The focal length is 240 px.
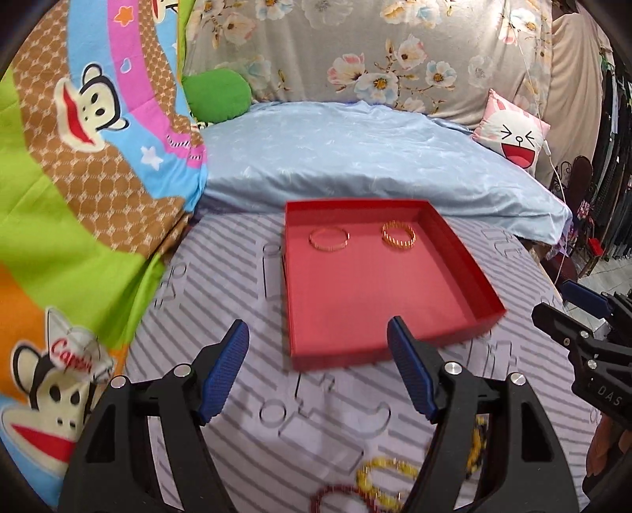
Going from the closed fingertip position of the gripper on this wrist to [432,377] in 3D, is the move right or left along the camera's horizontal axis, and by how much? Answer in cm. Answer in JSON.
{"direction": "right", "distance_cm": 4.0}

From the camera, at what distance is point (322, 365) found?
0.694 ft

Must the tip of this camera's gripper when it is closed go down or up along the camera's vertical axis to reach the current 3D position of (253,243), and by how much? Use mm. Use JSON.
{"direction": "up", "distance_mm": 54}

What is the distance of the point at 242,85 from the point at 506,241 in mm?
1151

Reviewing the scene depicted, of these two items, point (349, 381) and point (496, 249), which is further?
point (496, 249)

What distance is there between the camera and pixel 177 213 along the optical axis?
15.12 inches

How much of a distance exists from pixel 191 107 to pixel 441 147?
0.94m

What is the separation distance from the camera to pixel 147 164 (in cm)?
35.6

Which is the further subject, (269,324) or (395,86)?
(395,86)

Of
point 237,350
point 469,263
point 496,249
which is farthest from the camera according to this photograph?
point 496,249

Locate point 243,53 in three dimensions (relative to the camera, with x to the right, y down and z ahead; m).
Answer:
(-0.333, -0.932, 0.783)

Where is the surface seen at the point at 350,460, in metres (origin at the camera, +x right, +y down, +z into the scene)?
(0.031, 0.180, 0.156)

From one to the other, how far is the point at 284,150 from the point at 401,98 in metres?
0.87

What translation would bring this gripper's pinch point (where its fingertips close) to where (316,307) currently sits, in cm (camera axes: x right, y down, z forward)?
(0.0, 2.5, 14.8)

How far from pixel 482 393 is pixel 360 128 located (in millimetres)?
866

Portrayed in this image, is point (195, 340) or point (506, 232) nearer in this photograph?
point (195, 340)

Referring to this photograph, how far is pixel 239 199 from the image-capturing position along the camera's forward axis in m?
0.48

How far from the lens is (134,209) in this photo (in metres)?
0.33

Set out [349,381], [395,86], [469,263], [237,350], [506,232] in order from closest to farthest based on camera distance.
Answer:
[237,350] < [349,381] < [469,263] < [506,232] < [395,86]

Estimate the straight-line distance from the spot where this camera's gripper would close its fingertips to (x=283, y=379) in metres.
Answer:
0.12

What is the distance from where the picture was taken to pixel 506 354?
21.9 cm

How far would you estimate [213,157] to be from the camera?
520 mm

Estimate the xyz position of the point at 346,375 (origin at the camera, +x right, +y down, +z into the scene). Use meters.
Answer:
(0.030, 0.118, 0.219)

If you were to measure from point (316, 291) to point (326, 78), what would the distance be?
3.554 feet

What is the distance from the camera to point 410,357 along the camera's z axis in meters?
0.08

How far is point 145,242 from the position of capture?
29.7 cm

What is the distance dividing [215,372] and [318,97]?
1.24 meters
